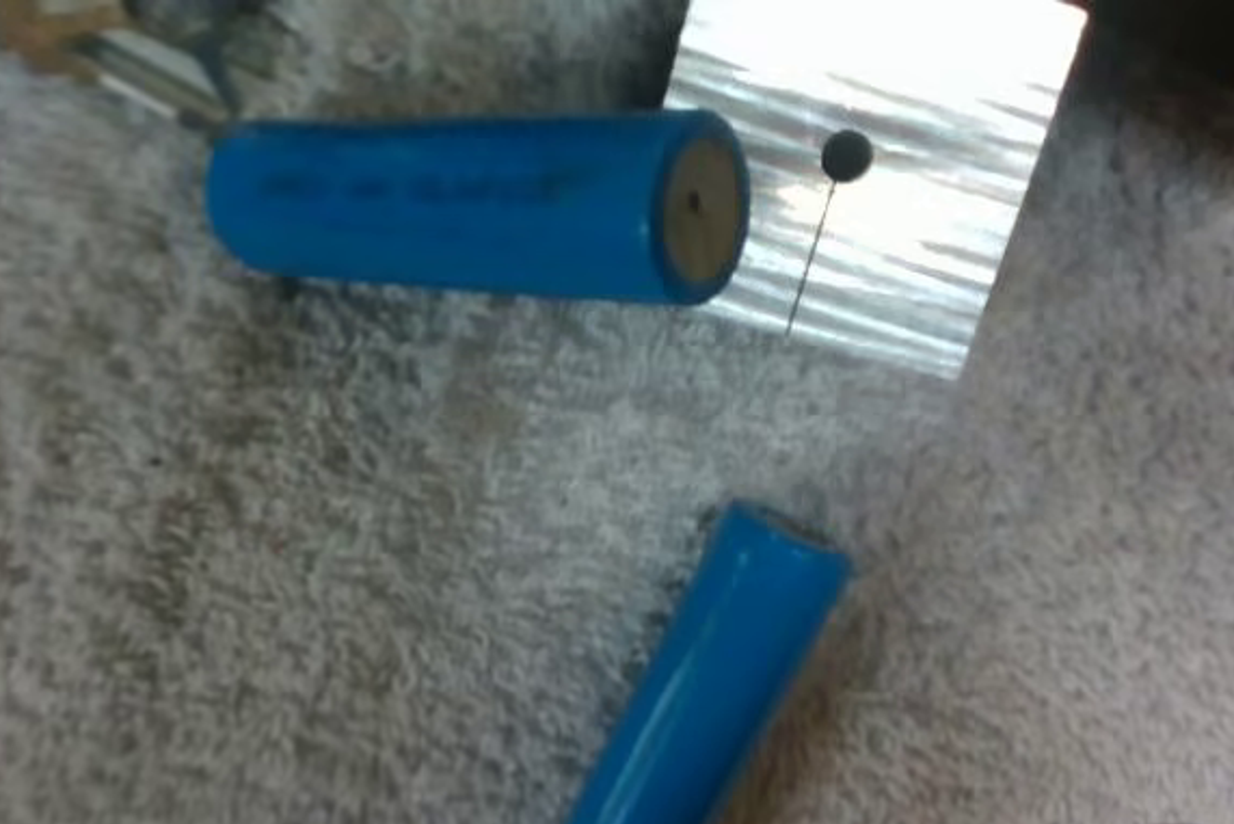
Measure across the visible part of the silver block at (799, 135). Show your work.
Physical size ≈ 3.7 cm
Endpoints: (667, 100), (1022, 195)
Size in pixels = √((1022 - 667)² + (195 - 100)²) = 367 px
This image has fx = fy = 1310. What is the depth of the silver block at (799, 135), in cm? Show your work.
Distance = focal length · physical size / size in pixels = 1310 · 3.7 / 367 = 13.2 cm
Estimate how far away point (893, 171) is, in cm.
13.4
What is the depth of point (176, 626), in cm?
17.5
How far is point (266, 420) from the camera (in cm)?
16.8
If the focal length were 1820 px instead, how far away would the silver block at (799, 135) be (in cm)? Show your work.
Distance = focal length · physical size / size in pixels = 1820 · 3.7 / 367 = 18.3 cm
